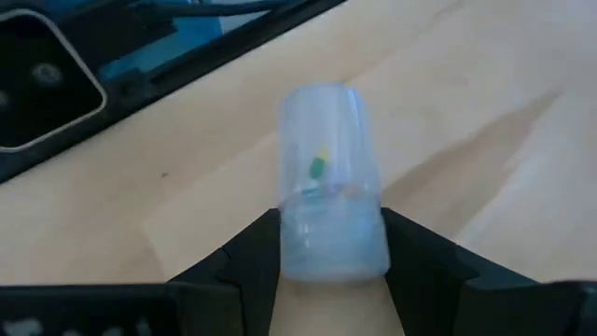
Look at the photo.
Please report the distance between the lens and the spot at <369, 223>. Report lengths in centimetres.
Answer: 10 centimetres
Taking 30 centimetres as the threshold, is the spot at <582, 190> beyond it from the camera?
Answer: No
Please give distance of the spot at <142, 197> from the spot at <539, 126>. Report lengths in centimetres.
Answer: 17 centimetres
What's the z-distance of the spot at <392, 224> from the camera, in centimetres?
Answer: 9 centimetres
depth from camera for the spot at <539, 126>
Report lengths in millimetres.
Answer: 136 millimetres
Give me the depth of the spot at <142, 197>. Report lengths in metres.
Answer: 0.12 metres
